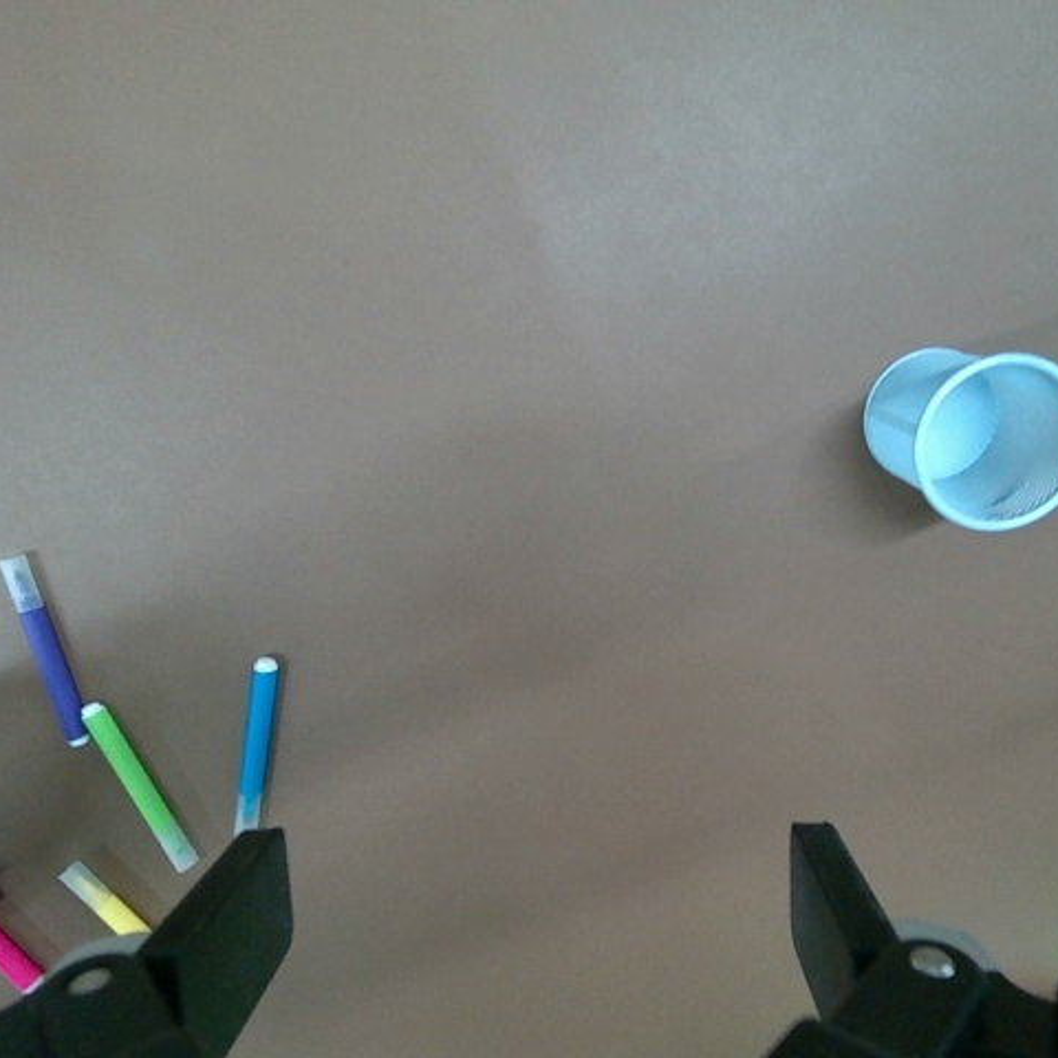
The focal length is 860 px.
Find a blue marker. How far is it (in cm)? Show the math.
Location: (16, 571)
Opposite edges: (12, 558), (83, 744)
Apparent size = √((83 − 12)² + (744 − 558)²) = 199 px
Actual size ≈ 13.0 cm
Distance from the camera = focal length × actual size ÷ apparent size = 860 × 13.0 ÷ 199 = 56.2 cm
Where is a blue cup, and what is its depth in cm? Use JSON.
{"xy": [986, 435], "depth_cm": 51.5}
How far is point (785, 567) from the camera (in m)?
0.54
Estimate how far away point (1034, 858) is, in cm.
59.7
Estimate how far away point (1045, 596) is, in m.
0.55
